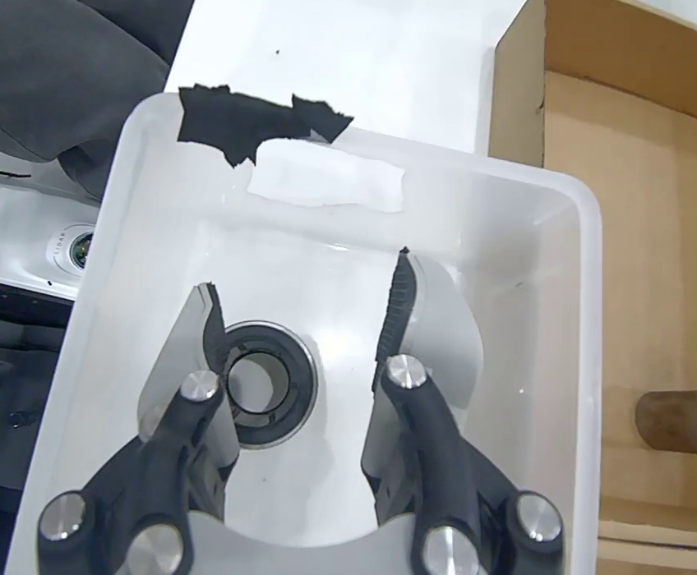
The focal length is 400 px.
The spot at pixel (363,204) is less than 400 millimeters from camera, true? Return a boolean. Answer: True
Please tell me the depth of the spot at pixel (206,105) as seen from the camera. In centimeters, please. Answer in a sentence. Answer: In camera coordinates, the spot at pixel (206,105) has a depth of 14.9 centimeters.
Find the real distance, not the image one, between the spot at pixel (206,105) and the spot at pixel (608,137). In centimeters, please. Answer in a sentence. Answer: A straight line from the spot at pixel (206,105) to the spot at pixel (608,137) would be 30.6 centimeters long.
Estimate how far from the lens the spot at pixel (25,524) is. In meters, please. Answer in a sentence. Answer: Seen from the camera, the spot at pixel (25,524) lies at a depth of 0.109 meters.
